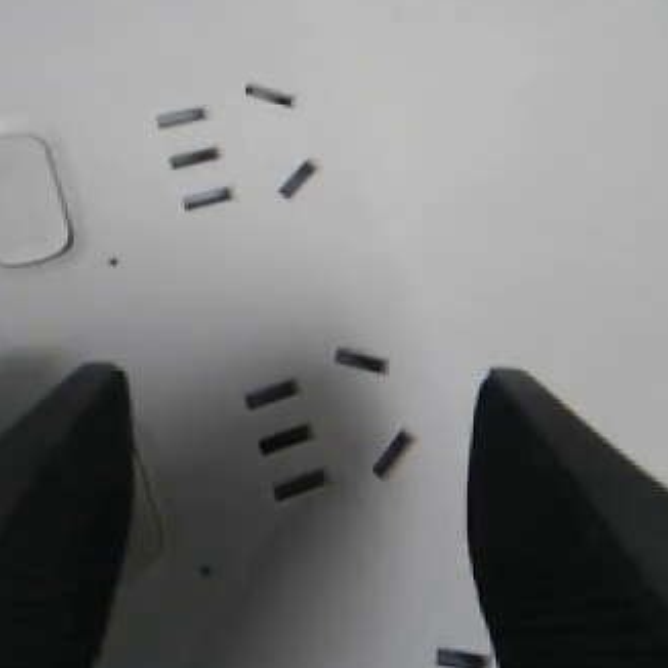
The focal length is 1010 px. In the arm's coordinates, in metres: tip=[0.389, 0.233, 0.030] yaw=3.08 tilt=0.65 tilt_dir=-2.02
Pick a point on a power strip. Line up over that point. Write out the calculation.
Power strip: at (150, 296)
Where the gripper would land: (261, 488)
Error right in the picture ≈ -0.017 m
Error up in the picture ≈ 0.025 m
Picture right, in the arm's axes = (cos(yaw), sin(yaw)) = (cos(3.08), sin(3.08)) = (-0.998, 0.062)
Picture up, in the arm's axes = (-sin(yaw), cos(yaw)) = (-0.062, -0.998)
Move = error right × picture right + error up × picture up = -0.017 × (-0.998, 0.062) + 0.025 × (-0.062, -0.998) = (0.015, -0.026) m
Goal = tip + move = (0.389, 0.233) + (0.015, -0.026) = (0.404, 0.207) m
Distance to move = √(0.015² + (-0.026)²) = 0.030 m
Lined up before the move (within 0.02 m)? 0.030 ≥ 0.02, so no
